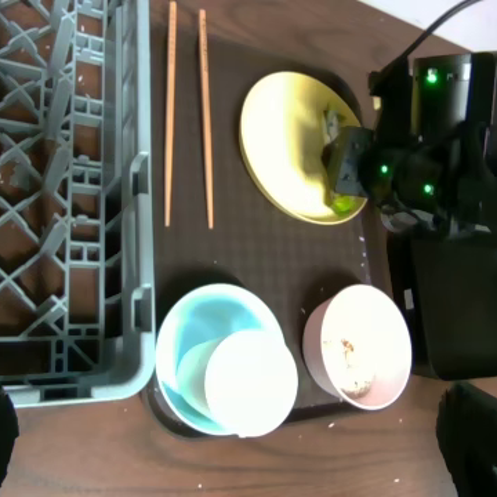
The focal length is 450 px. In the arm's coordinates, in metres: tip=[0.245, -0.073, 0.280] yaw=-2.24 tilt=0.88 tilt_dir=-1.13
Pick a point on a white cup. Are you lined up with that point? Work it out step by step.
White cup: pixel (236, 372)
Spot straight below the gripper: (59, 395)
Gap right in the image ≈ 0.122 m
Gap up in the image ≈ 0.017 m
Image right, in the arm's axes = (cos(yaw), sin(yaw)) = (cos(-2.24), sin(-2.24)) = (-0.620, -0.784)
Image up, in the arm's axes = (-sin(yaw), cos(yaw)) = (0.784, -0.620)
Move = gap right × image right + gap up × image up = 0.122 × (-0.620, -0.784) + 0.017 × (0.784, -0.620) = (-0.062, -0.106) m
Goal = tip + move = (0.245, -0.073) + (-0.062, -0.106) = (0.183, -0.179) m
Length of the move = √((-0.062)² + (-0.106)²) = 0.123 m
Lined up (within 0.02 m)? 0.123 ≥ 0.02, so no
